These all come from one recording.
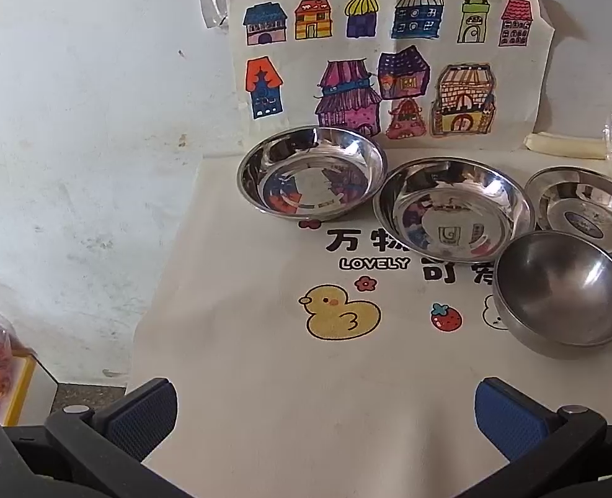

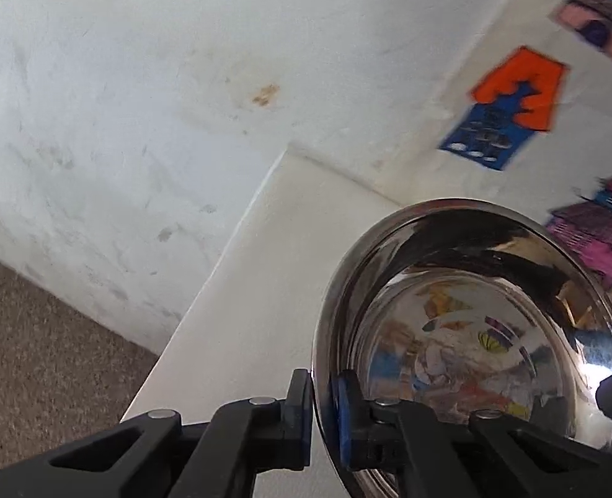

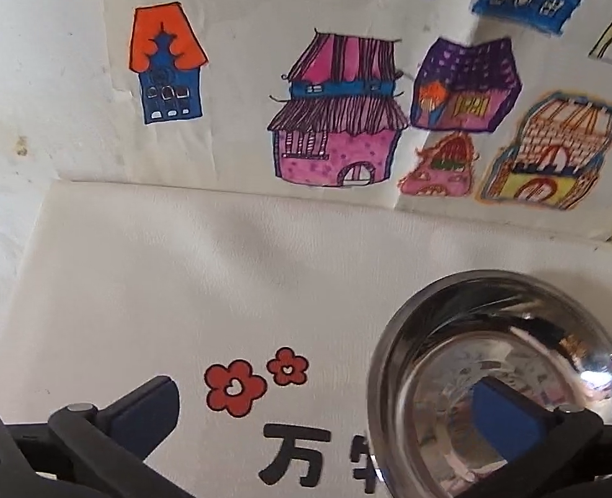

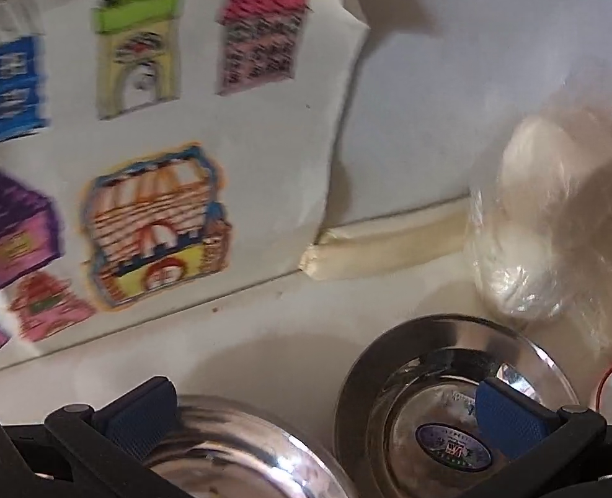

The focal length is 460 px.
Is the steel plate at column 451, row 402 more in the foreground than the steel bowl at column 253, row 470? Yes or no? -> no
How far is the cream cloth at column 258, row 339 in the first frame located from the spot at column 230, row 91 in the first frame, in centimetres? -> approx 31.3 cm
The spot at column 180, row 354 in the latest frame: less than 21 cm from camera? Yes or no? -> no
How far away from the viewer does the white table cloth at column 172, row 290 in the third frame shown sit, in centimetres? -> Depth: 26.1 cm.
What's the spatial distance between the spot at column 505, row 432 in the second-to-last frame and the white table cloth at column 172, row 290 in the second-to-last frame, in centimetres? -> approx 20.2 cm
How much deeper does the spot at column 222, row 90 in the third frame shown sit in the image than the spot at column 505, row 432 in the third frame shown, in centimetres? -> The spot at column 222, row 90 in the third frame shown is 13.8 cm farther back.
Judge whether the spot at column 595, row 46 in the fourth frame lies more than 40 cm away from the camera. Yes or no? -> no
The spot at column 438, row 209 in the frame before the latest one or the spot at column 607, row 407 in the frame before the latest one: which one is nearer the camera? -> The spot at column 607, row 407 in the frame before the latest one, I think.
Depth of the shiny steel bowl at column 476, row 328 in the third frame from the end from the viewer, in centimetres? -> I'd estimate 19.7 cm.
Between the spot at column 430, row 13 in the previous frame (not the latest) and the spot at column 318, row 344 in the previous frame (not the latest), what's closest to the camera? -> The spot at column 430, row 13 in the previous frame (not the latest) is the nearer one.
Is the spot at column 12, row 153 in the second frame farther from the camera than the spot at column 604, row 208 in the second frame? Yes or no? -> yes
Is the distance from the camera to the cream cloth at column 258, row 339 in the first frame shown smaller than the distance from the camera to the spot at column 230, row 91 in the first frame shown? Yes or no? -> yes
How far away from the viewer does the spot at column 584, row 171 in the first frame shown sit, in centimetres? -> 48.3 cm from the camera.
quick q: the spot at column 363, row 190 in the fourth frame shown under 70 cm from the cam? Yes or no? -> yes
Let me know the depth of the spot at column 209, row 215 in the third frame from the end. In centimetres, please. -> The spot at column 209, row 215 in the third frame from the end sits about 38.9 cm away.
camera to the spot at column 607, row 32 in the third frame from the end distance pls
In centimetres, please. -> That's 15.3 cm.
